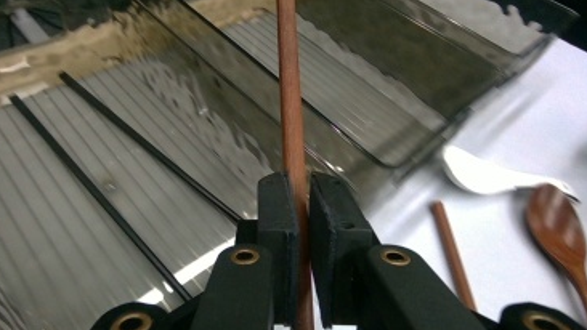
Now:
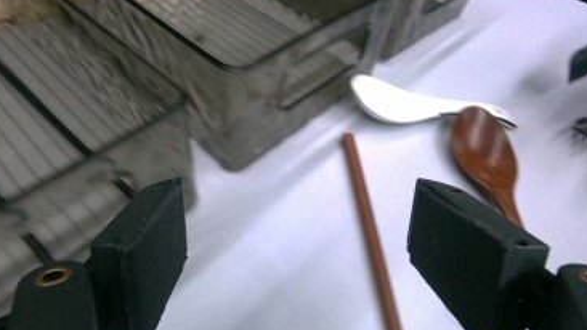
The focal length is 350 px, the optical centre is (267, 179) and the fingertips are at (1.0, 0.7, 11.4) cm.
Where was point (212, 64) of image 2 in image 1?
[368, 159]
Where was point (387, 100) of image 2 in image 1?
[470, 170]
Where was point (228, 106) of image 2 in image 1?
[366, 187]
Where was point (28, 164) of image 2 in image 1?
[163, 213]
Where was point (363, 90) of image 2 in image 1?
[453, 163]
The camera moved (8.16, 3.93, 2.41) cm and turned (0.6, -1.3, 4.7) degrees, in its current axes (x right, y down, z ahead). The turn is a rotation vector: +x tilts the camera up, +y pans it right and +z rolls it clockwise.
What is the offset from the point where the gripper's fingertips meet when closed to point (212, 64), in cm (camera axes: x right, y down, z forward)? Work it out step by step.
Same point in image 1: (368, 159)
Lens distortion: small
With the camera's turn undone = (368, 159) rotated by (-0.6, 1.3, -4.7) degrees = (375, 154)
Disparity in x = 375 - 212 = 163 px
Pixels from centre = 375 - 267 = 108 px
Depth = (focal length × move right - pixels from centre × move ahead) / disparity = (350 × 8.16 - 108 × 2.41) / 163 = (2856 - 260.28) / 163 = 2595.72 / 163 = 15.9 cm
Right of the camera = (x - centre x) × depth / focal length = (212 - 267) × 15.9 / 350 = -2.5 cm
Down from the camera = (y - centre y) × depth / focal length = (64 - 179) × 15.9 / 350 = -5.2 cm
From the fingertips = (right, down, depth) - fingertips = (-2.5, -5.2, 15.9) - (1.0, 0.7, 11.4) = (-3.5, -5.9, 4.5) cm
If I closed now, would that point be between the fingertips? no
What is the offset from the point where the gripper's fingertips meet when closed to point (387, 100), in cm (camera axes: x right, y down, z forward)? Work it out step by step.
Same point in image 1: (470, 170)
Lens distortion: small
With the camera's turn undone = (470, 170) rotated by (-0.6, 1.3, -4.7) degrees = (479, 156)
Disparity in x = 479 - 387 = 92 px
Pixels from centre = 479 - 267 = 212 px
Depth = (focal length × move right - pixels from centre × move ahead) / disparity = (350 × 8.16 - 212 × 2.41) / 92 = (2856 - 510.92) / 92 = 2345.08 / 92 = 25.5 cm
Right of the camera = (x - centre x) × depth / focal length = (387 - 267) × 25.5 / 350 = 8.7 cm
Down from the camera = (y - centre y) × depth / focal length = (100 - 179) × 25.5 / 350 = -5.8 cm
From the fingertips = (right, down, depth) - fingertips = (8.7, -5.8, 25.5) - (1.0, 0.7, 11.4) = (7.7, -6.5, 14.1) cm
If I closed now, would that point be between the fingertips? no
